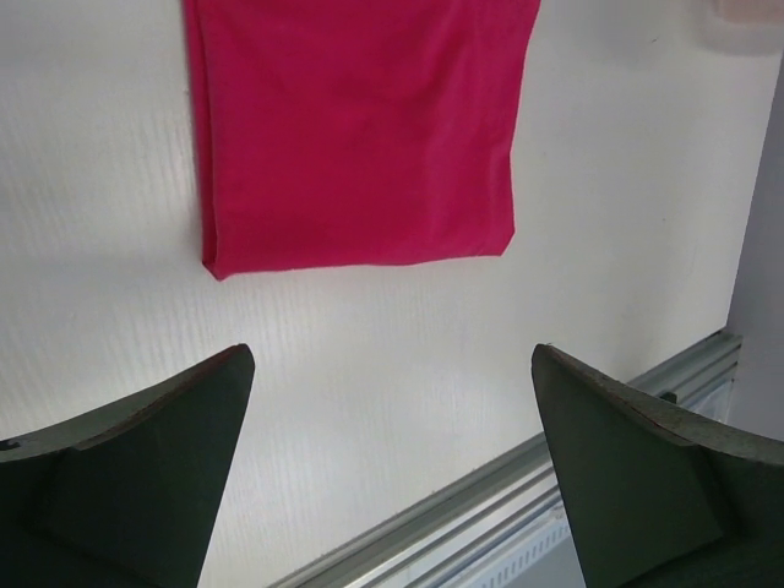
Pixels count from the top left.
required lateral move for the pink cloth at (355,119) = left
